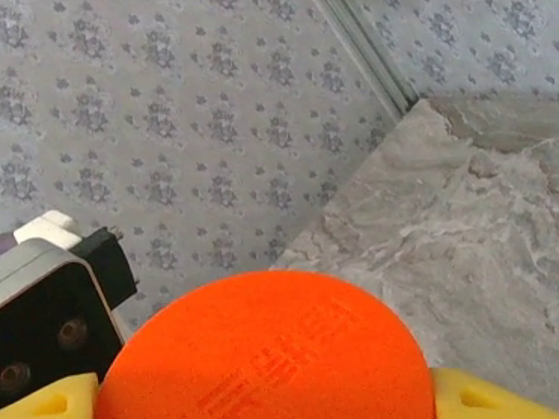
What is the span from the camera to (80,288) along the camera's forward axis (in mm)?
154

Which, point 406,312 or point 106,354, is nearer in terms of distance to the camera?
point 106,354

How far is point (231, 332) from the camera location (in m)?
0.090

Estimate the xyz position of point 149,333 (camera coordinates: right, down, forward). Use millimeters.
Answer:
(-20, 19, 91)

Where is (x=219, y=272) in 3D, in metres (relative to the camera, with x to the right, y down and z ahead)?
(-0.084, 0.086, 0.816)

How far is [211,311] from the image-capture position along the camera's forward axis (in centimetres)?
9.4

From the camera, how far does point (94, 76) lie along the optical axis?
27.13 inches

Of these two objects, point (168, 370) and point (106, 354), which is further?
point (106, 354)

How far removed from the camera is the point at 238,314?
0.305 ft

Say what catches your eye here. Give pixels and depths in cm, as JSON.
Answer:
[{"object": "cap", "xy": [267, 407], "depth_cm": 8.1}]

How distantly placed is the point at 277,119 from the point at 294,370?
29.53 inches

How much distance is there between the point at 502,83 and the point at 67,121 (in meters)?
0.533

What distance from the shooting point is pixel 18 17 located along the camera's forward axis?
2.095 ft

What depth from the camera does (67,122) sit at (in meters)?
0.684

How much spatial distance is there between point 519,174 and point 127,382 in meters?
0.599

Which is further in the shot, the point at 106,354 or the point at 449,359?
the point at 449,359

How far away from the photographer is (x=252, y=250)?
2.743ft

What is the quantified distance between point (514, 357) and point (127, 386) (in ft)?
1.471
